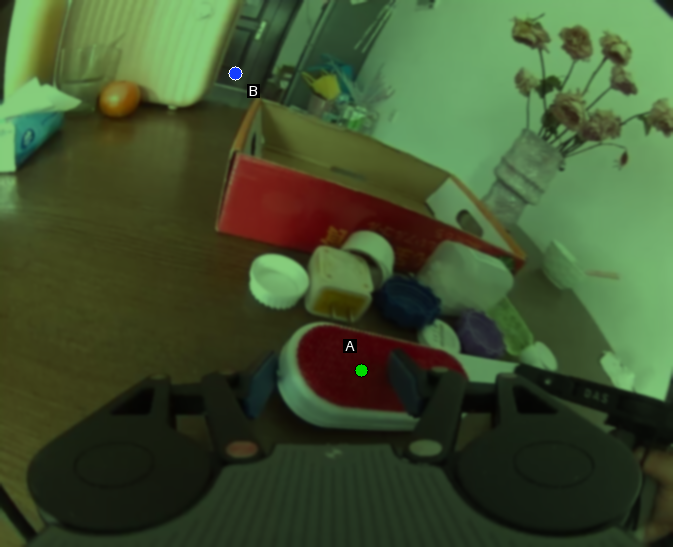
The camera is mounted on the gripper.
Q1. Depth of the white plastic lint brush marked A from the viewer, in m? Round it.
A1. about 0.15 m

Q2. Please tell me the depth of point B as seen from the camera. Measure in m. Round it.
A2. about 3.64 m

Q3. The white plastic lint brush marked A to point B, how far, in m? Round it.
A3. about 4.84 m

